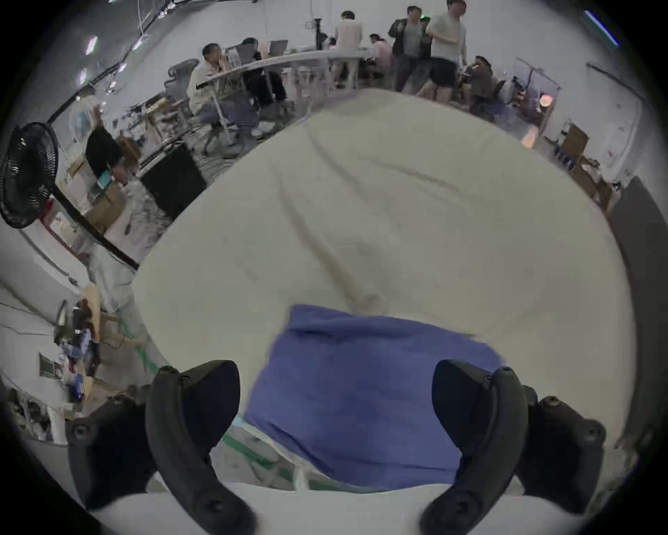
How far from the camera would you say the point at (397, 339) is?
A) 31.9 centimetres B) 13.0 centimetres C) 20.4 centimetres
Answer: C) 20.4 centimetres
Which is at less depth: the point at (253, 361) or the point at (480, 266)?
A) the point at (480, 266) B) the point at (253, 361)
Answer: B) the point at (253, 361)
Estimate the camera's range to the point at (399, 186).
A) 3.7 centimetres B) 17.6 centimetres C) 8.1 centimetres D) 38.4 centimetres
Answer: D) 38.4 centimetres
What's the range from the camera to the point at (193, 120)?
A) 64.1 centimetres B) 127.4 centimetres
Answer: B) 127.4 centimetres
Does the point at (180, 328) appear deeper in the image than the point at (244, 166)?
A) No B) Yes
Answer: A) No
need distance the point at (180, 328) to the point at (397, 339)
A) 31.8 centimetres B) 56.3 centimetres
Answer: A) 31.8 centimetres
